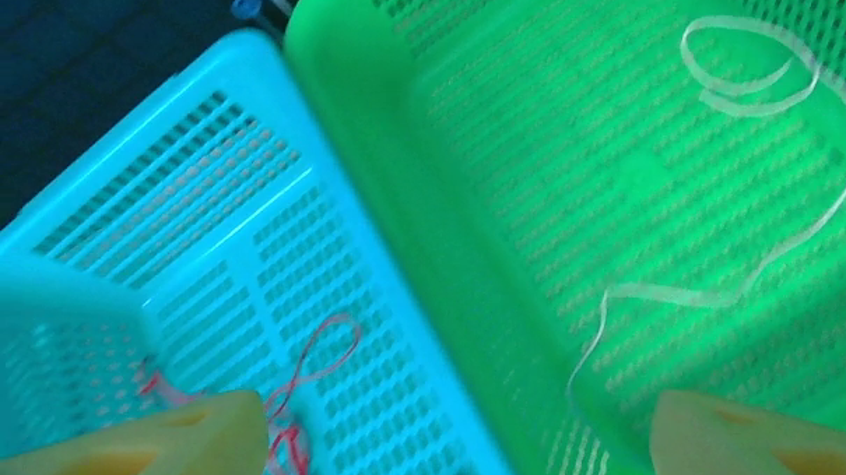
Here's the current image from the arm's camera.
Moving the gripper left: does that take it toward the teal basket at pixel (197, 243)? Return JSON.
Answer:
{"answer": true}
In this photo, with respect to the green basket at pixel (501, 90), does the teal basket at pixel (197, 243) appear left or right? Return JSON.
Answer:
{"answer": "left"}
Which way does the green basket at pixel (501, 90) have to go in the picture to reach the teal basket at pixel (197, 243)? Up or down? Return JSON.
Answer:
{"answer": "down"}
